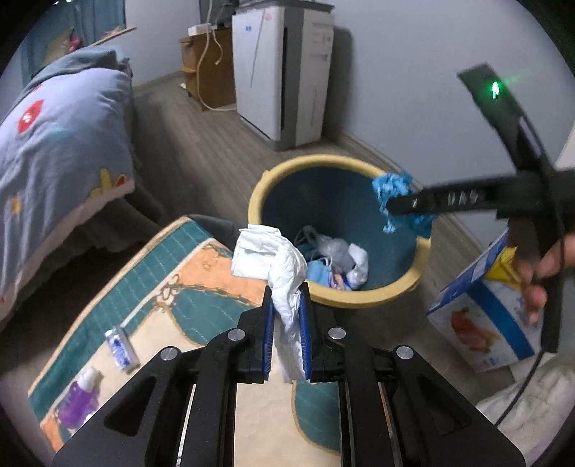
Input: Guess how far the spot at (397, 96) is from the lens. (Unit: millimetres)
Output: 538 millimetres
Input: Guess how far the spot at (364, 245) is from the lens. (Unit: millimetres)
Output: 453 millimetres
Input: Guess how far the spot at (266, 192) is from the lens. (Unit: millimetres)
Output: 308 millimetres
